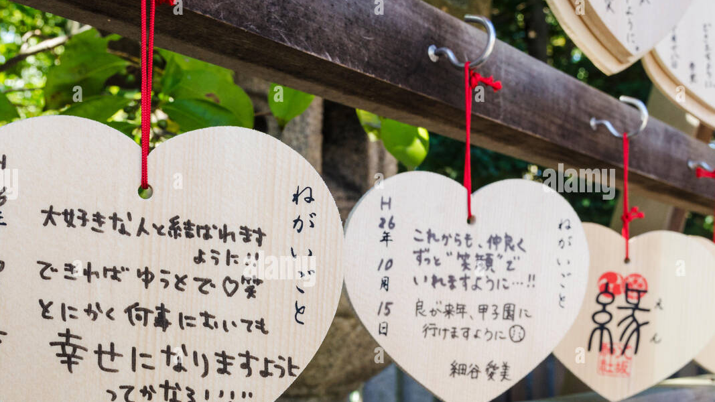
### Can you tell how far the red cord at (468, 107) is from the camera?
36.7 centimetres

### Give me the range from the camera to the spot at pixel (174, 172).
28.7 centimetres

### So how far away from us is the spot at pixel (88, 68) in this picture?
42.8 centimetres

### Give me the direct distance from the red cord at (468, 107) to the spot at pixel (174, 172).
13.7 centimetres

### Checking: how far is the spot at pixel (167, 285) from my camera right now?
28.5 centimetres

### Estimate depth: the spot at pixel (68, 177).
27.7 centimetres

